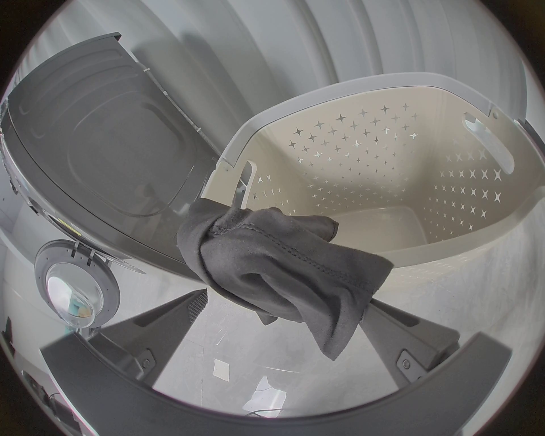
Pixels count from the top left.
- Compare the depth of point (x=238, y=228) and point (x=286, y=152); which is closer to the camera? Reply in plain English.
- From the camera's viewpoint, the closer of point (x=238, y=228) and point (x=286, y=152) is point (x=238, y=228).
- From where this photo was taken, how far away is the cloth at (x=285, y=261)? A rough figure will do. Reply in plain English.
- The picture puts the cloth at (x=285, y=261) at a depth of 73 mm.
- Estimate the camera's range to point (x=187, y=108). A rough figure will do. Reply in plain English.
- Point (x=187, y=108) lies at roughly 394 mm from the camera.
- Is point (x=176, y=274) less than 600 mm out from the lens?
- Yes.
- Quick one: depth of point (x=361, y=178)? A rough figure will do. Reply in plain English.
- The depth of point (x=361, y=178) is 319 mm.
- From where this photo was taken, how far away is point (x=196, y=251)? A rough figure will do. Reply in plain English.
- Point (x=196, y=251) lies at roughly 84 mm from the camera.
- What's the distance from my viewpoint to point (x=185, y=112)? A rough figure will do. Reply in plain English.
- Looking through the camera, point (x=185, y=112) is about 384 mm away.
